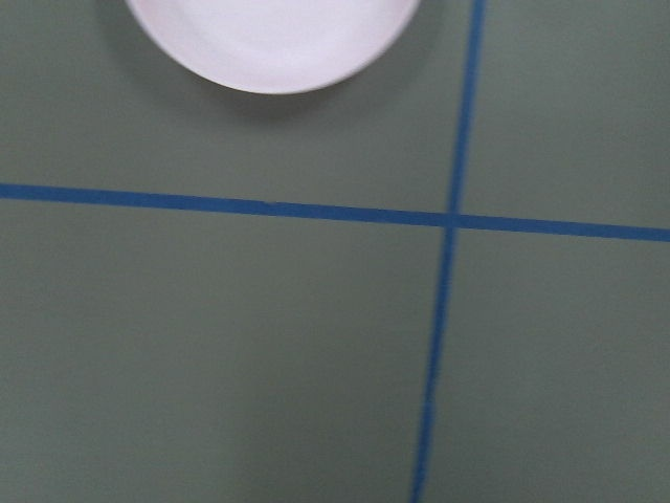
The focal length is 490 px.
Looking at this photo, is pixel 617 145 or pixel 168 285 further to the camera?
pixel 617 145

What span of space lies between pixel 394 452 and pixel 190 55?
305 mm

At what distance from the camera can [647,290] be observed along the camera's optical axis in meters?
0.372

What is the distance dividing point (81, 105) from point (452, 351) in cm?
30.0

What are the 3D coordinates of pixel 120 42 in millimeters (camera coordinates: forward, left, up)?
(305, 135, 133)

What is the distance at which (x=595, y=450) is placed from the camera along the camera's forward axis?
1.247ft

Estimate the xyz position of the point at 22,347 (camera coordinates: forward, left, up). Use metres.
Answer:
(0.316, 0.204, -0.061)

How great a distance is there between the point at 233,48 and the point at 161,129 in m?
0.070

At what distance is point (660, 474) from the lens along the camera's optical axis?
1.283ft

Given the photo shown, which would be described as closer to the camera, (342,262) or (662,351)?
(342,262)

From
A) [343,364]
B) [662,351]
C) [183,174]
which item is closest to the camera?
[183,174]

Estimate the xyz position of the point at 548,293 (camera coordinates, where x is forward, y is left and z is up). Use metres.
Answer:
(0.360, -0.158, -0.030)

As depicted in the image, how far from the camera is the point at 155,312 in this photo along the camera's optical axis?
0.325 meters

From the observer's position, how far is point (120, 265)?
0.319m

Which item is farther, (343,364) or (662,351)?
(662,351)

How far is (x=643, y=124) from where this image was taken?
1.174 ft

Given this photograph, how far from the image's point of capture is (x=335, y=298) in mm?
339

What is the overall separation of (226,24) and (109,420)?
274 mm

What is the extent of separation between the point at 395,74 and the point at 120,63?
7.00 inches

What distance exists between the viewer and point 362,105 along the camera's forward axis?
0.329 m

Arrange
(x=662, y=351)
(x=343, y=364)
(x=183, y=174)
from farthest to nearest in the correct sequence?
(x=662, y=351)
(x=343, y=364)
(x=183, y=174)

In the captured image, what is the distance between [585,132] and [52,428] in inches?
16.72

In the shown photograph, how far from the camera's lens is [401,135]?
1.097 ft
